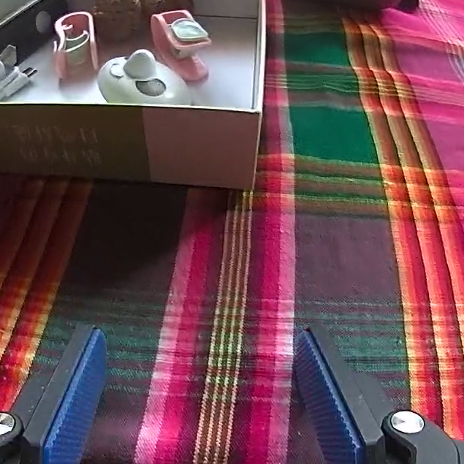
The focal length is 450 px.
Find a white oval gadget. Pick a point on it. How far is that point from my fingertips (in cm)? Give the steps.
Where the fingertips would meet: pixel (200, 346), depth ≈ 12.9 cm
White oval gadget: pixel (137, 80), depth ≈ 17.2 cm
Ahead = object depth - fingertip depth = 17.2 - 12.9 = 4.3 cm
Right of the fingertips ≈ -2.5 cm
Down from the fingertips ≈ -9.3 cm
Distance = sqrt(ahead^2 + right^2 + down^2) = sqrt(4.3^2 + (-2.5)^2 + (-9.3)^2) = 10.5 cm
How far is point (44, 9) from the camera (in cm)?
22.9
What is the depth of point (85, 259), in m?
0.148
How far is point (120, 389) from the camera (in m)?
0.119
